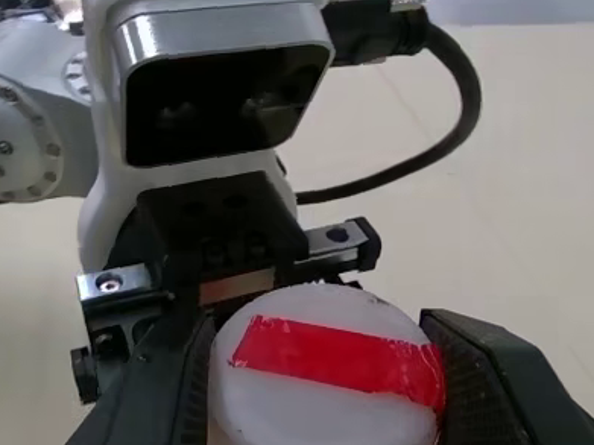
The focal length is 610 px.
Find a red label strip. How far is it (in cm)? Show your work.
Pixel: (304, 351)
Endpoints: (245, 335), (442, 380)
Size in pixels = √((442 − 245)² + (380 − 335)²) = 202 px
Physical size ≈ 2.9 cm
Depth = focal length × physical size ÷ size in pixels = 610 × 2.9 ÷ 202 = 8.8 cm
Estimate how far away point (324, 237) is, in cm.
15.8
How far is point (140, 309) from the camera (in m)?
0.139
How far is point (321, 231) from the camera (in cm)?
16.0
